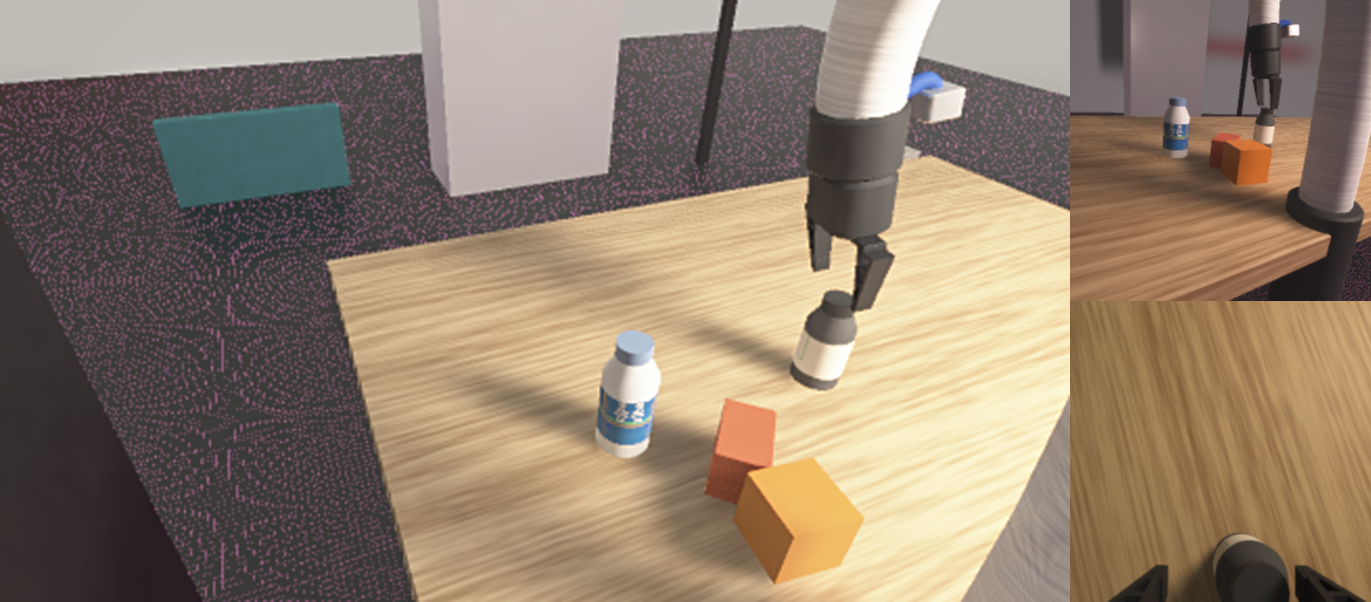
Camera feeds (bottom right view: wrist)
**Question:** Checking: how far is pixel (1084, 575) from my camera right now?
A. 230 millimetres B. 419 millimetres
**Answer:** A

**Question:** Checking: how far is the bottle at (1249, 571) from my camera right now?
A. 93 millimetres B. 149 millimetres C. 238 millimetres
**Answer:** B

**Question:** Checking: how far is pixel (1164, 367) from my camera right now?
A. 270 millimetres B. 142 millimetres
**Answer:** A

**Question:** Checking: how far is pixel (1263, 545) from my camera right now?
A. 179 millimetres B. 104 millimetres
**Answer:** A

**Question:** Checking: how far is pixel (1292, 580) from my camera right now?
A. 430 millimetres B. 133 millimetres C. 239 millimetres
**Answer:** C

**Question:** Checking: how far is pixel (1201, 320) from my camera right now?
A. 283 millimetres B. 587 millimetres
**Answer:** A

